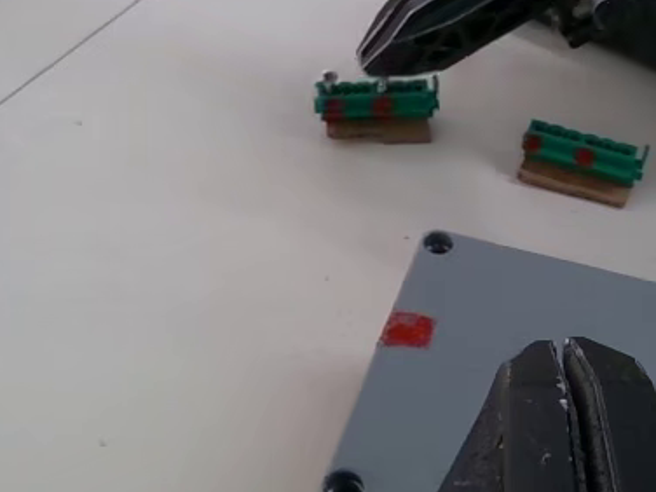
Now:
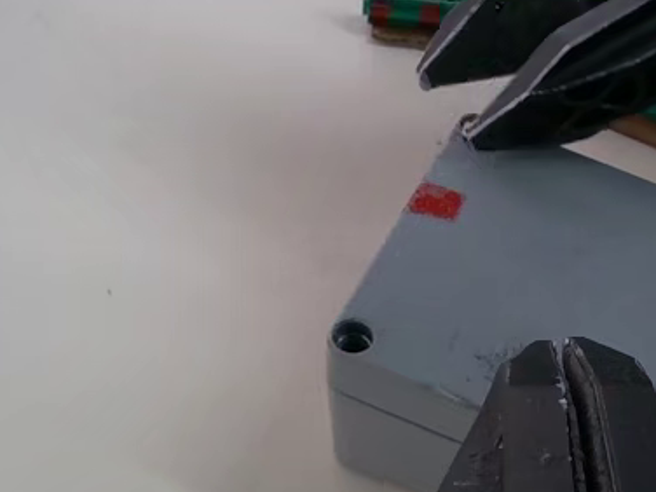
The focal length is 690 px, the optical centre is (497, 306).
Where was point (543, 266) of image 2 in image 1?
hidden
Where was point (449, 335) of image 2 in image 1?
[436, 470]
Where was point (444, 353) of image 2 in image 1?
[433, 489]
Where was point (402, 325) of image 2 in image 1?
[389, 467]
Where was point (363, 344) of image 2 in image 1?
out of view
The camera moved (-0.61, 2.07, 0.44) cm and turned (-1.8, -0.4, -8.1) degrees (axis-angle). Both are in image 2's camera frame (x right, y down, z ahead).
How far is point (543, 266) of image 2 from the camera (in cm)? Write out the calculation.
Same point in image 1: hidden, so can't triangulate
Depth ~ 14.6 cm
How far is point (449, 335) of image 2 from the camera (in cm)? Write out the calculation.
Same point in image 1: (436, 470)
Lens distortion: small
With the camera's turn undone = (436, 470) rotated by (1.8, 0.4, 8.1) degrees = (420, 437)
Disparity in y = 437 - 335 = 102 px
Pixels from centre = 437 - 306 = 131 px
Depth = (focal length * move down - pixels from centre * move ahead) / disparity = (690 * 2.07 - 131 * 0.44) / 102 = (1428.3 - 57.64) / 102 = 1370.66 / 102 = 13.4 cm
